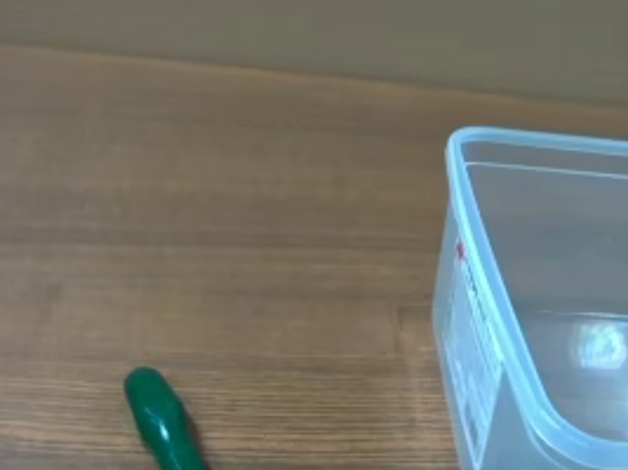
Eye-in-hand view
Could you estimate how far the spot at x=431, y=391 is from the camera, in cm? About 33.6 cm from the camera.
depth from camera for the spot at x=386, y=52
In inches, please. That's 23.8 in.
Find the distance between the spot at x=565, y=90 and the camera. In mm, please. I'd estimate 624 mm.
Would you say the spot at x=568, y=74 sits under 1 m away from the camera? yes
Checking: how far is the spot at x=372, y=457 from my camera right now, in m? The depth is 0.303 m.
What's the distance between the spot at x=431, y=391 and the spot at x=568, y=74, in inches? Best guess: 15.0 in.
